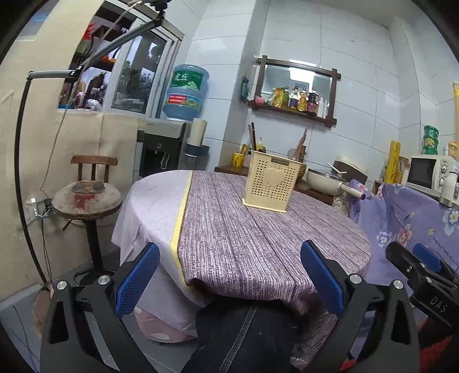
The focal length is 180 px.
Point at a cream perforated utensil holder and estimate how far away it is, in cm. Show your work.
Pixel: (271, 179)
Endpoints: (247, 177), (293, 187)
Size in pixels = sqrt((293 - 247)^2 + (187 - 177)^2) = 47 px
Actual size: about 13.4 cm
Depth = focal length * actual size / size in pixels = 180 * 13.4 / 47 = 51.3 cm
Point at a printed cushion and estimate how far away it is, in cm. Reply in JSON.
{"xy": [85, 200], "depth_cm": 48.1}
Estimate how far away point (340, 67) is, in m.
1.06
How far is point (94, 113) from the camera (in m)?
0.66
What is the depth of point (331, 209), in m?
0.67
